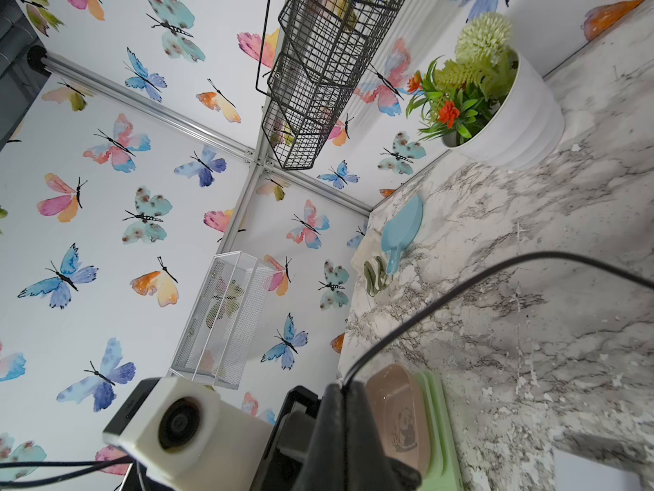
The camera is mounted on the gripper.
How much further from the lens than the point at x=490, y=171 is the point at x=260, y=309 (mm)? Around 185 mm, I think.
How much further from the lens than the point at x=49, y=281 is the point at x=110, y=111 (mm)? Around 109 mm, I think.
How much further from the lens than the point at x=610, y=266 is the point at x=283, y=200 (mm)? Around 615 mm, I think.
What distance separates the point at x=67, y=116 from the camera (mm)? The point at x=67, y=116 sits about 712 mm away.
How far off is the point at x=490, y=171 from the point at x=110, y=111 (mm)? 924 mm or so.
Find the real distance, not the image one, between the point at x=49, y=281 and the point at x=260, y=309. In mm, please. About 474 mm apart.
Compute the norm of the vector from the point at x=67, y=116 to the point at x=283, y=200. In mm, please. About 565 mm.
